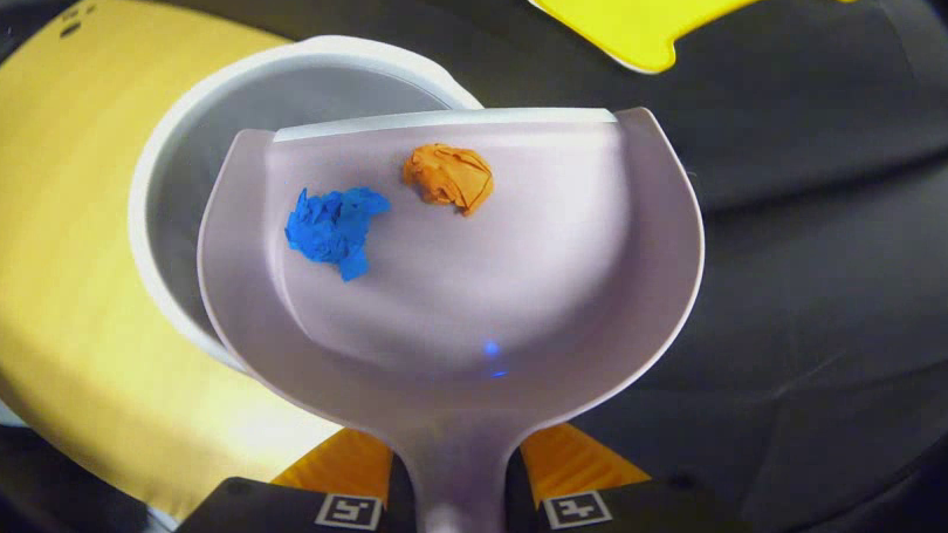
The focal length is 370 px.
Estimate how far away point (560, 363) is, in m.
0.132
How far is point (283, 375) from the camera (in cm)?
11.4
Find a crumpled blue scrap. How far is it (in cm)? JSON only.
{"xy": [334, 227], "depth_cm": 15.1}
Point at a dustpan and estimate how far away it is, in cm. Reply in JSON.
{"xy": [465, 301], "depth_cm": 15.0}
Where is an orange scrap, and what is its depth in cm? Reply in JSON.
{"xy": [450, 176], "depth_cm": 14.9}
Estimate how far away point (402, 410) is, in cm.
11.7
